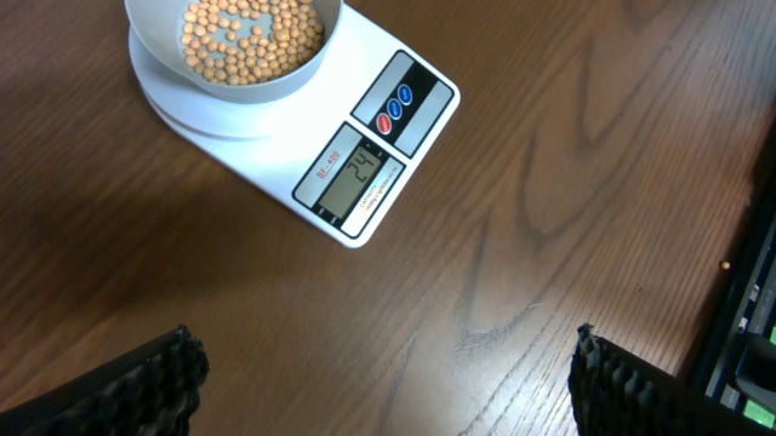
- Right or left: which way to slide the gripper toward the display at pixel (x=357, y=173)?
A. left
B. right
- A. left
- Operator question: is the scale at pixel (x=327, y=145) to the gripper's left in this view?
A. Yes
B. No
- A. Yes
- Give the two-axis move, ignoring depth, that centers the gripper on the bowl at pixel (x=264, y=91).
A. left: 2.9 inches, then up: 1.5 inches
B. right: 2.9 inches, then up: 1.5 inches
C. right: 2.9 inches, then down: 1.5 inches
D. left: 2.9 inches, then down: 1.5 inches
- A. left: 2.9 inches, then up: 1.5 inches
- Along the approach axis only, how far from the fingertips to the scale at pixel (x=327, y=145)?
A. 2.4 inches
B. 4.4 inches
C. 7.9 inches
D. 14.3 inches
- C. 7.9 inches
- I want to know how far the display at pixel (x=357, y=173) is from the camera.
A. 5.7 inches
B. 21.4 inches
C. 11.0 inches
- C. 11.0 inches
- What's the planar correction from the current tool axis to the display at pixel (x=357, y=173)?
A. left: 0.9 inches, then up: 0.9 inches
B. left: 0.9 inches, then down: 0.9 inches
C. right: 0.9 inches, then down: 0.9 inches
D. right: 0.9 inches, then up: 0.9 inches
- B. left: 0.9 inches, then down: 0.9 inches
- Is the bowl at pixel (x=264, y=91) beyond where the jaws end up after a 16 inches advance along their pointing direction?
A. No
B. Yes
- A. No
